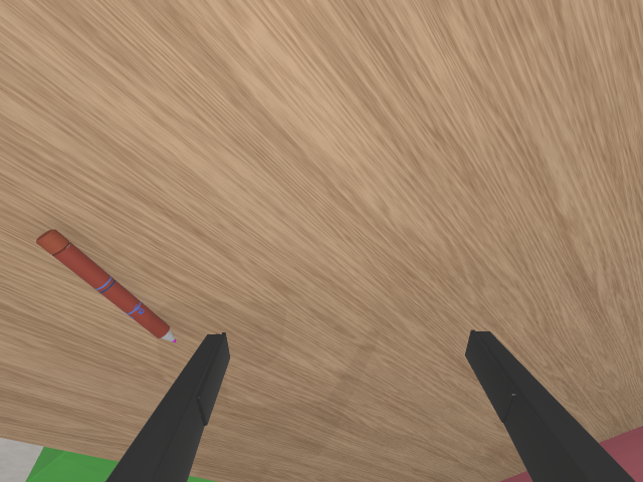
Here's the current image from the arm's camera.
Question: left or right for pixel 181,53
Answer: left

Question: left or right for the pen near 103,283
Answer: left

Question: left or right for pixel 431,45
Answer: right

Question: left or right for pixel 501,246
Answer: right

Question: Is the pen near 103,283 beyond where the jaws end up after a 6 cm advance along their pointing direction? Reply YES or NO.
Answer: NO.

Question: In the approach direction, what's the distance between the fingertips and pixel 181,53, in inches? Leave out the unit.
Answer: 1.6

